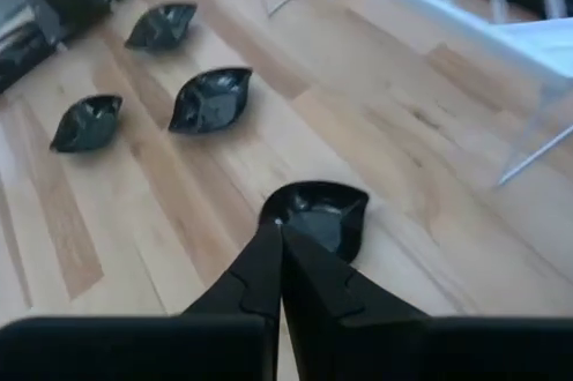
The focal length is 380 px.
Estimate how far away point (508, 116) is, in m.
0.323
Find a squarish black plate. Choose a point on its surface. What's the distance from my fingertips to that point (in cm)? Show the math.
Where the fingertips would meet: at (280, 239), depth ≈ 10.9 cm
Squarish black plate: at (319, 207), depth ≈ 32.1 cm
Ahead = object depth − fingertip depth = 32.1 − 10.9 = 21.2 cm
Right of the fingertips ≈ 5.4 cm
Down from the fingertips ≈ 0.9 cm
Straight-line distance = √(ahead² + right² + down²) = √(21.2² + 5.4² + 0.9²) = 21.9 cm
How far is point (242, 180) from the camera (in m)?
0.383
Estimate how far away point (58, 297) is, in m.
0.395
